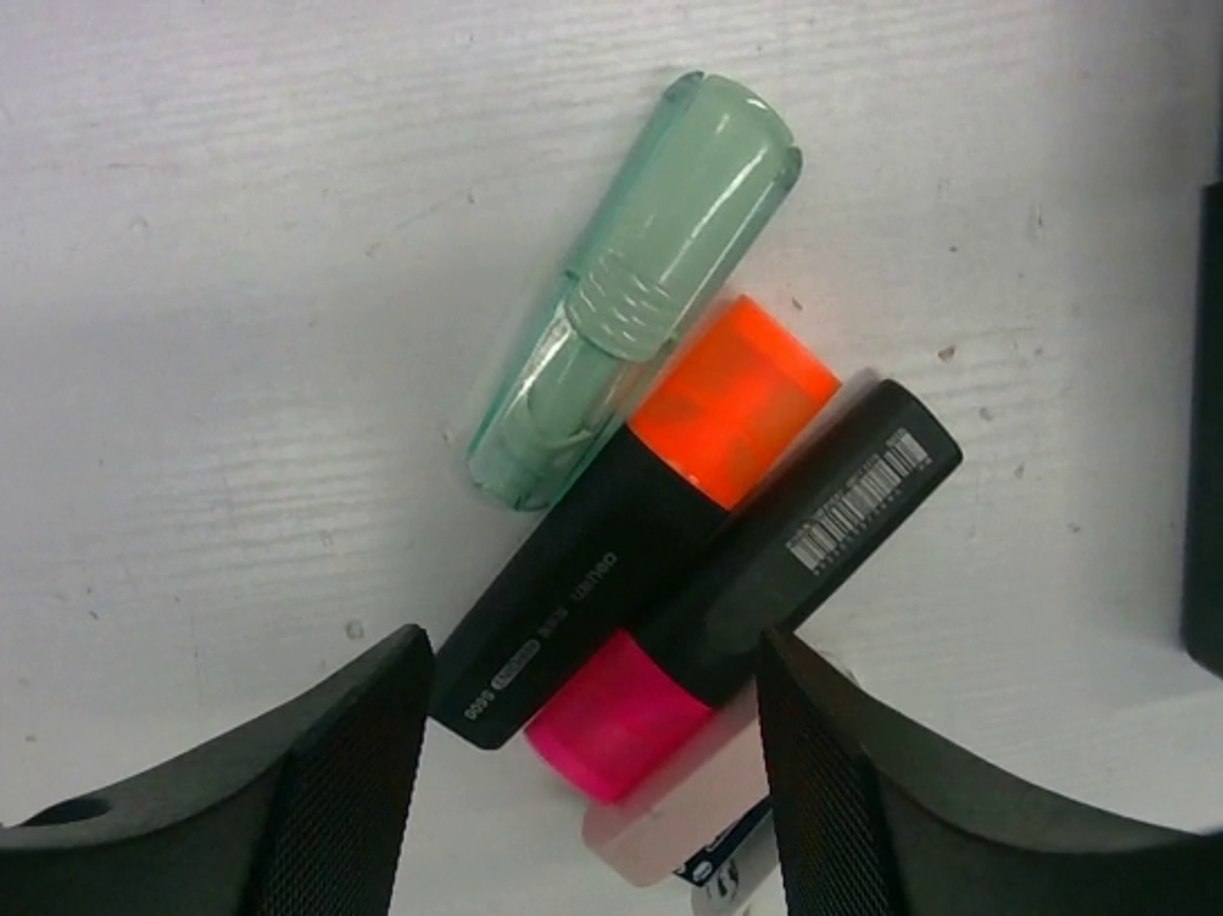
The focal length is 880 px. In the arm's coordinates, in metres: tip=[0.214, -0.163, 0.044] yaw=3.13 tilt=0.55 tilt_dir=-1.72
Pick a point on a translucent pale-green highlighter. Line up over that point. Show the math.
Translucent pale-green highlighter: pixel (714, 162)
Spot straight below the gripper: (576, 629)
Offset right in the picture: about 0.025 m
Offset up in the picture: about 0.085 m
Picture right, in the arm's axes = (cos(yaw), sin(yaw)) = (cos(3.13), sin(3.13)) = (-1.000, 0.012)
Picture up, in the arm's axes = (-sin(yaw), cos(yaw)) = (-0.012, -1.000)
Move = offset right * picture right + offset up * picture up = 0.025 * (-1.000, 0.012) + 0.085 * (-0.012, -1.000) = (-0.026, -0.085) m
Target = tip + move = (0.214, -0.163) + (-0.026, -0.085) = (0.188, -0.248) m
Length of the move = sqrt((-0.026)^2 + (-0.085)^2) = 0.089 m
Lined up before moving (within 0.02 m)? 0.089 >= 0.02, so no
